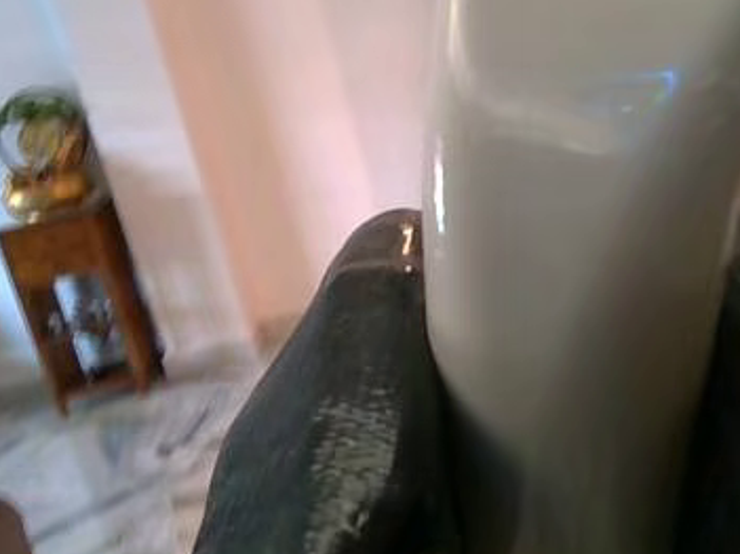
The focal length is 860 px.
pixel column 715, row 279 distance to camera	5.9 cm
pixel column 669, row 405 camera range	6.2 cm
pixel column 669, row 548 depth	6.9 cm
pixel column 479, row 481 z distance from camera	6.6 cm
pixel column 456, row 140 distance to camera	5.9 cm
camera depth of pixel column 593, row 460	6.3 cm
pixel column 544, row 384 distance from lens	6.0 cm
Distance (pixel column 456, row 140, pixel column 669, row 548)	3.8 cm
